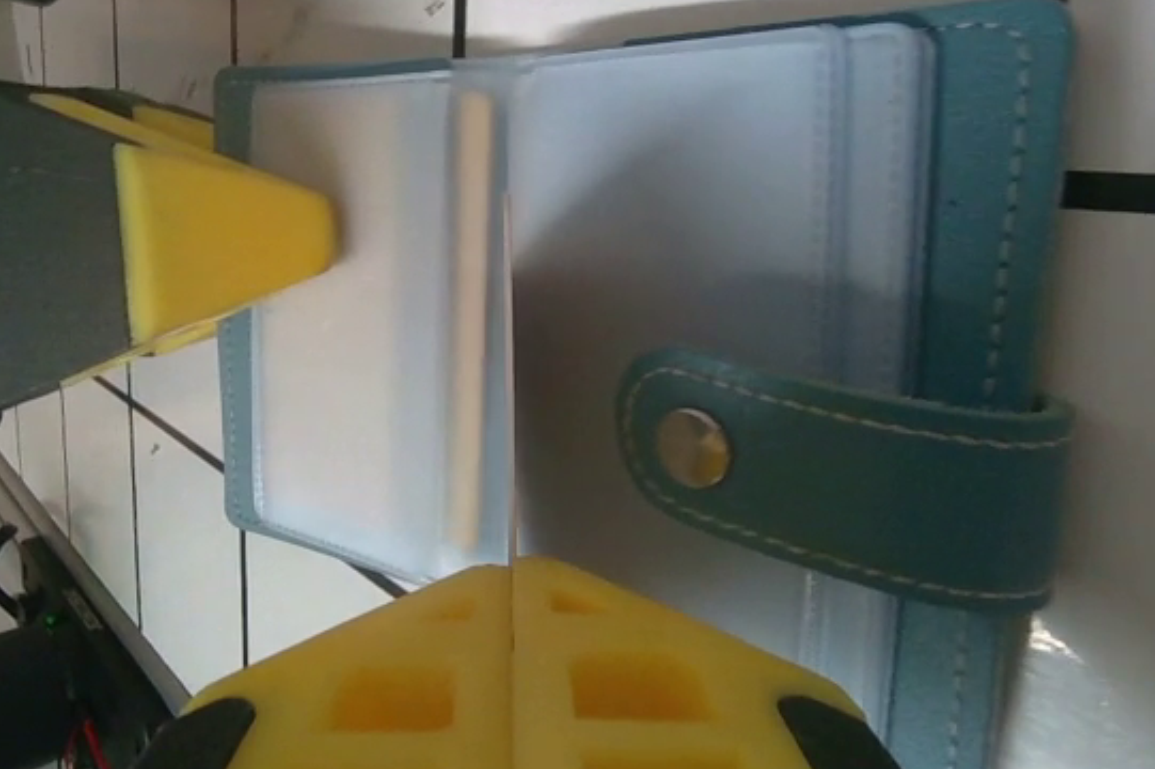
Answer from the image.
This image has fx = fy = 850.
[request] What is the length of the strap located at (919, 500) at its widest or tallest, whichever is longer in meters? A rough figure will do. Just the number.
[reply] 0.05
